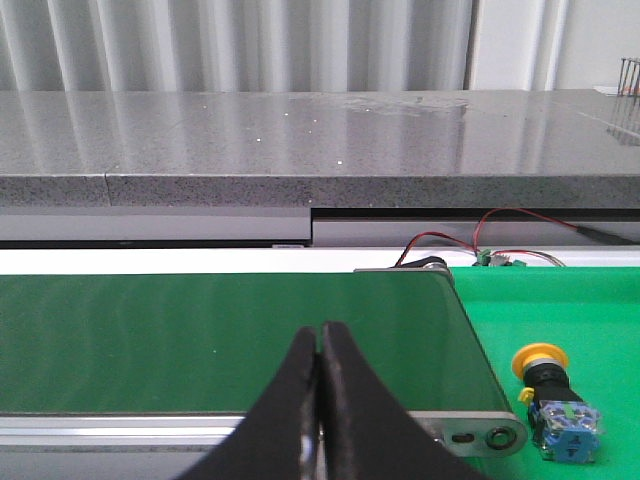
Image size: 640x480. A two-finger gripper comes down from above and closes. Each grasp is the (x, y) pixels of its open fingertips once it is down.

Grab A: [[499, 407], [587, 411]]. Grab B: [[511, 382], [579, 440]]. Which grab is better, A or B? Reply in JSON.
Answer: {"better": "A", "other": "too_narrow"}

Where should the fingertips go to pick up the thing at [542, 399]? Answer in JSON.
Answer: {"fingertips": [[520, 442], [576, 377]]}

